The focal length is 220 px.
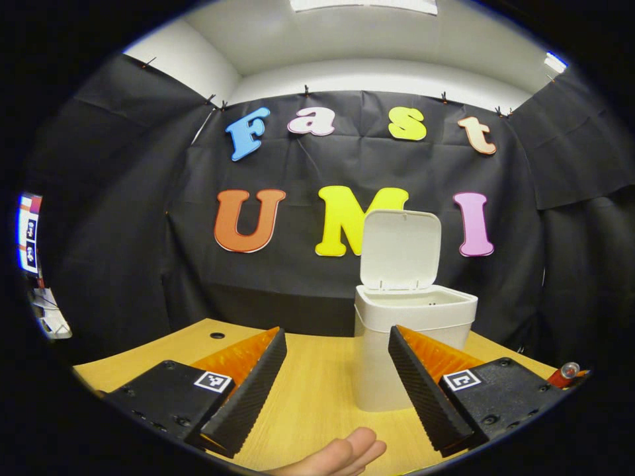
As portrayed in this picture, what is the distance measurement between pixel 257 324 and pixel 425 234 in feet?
2.269

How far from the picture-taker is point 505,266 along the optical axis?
0.600 metres

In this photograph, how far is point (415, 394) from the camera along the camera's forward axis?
0.070 m

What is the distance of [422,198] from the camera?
0.797 m

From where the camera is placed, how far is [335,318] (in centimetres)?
72.5

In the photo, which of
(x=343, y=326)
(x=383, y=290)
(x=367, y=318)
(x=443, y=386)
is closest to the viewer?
(x=443, y=386)

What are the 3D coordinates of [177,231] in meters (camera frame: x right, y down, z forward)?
(-0.617, -0.038, 0.783)

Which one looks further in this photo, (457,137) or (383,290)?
(457,137)

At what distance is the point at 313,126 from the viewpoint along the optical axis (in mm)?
891

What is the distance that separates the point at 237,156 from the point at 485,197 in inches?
43.85

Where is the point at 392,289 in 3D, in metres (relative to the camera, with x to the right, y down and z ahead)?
(0.169, 0.133, 0.447)

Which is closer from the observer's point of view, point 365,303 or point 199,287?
point 365,303

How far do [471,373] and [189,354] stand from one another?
65.4 centimetres

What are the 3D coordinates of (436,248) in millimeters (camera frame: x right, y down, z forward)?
(284, 29, 447)

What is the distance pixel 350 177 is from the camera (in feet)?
2.722

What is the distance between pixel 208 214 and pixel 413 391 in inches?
36.43

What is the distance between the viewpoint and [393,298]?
42.8cm

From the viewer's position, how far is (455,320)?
0.801 ft

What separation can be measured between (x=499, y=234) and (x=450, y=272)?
0.957ft

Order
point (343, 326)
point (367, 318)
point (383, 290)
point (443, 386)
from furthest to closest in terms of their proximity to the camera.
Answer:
point (343, 326) → point (383, 290) → point (367, 318) → point (443, 386)

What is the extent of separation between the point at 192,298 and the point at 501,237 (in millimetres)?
1327

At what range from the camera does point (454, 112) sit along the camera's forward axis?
2.581 ft
